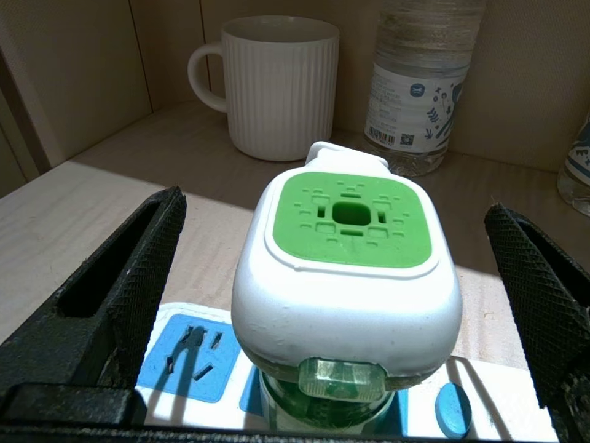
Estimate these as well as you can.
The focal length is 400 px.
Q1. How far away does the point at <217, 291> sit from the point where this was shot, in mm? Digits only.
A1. 214

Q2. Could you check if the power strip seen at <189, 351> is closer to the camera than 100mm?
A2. No.

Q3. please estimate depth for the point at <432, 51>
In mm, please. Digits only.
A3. 257

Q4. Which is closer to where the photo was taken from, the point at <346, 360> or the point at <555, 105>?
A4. point at <346, 360>

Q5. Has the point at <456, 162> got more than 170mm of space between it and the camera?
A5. Yes.

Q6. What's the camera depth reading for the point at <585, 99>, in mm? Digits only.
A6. 291

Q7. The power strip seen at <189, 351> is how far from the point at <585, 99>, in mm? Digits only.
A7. 327

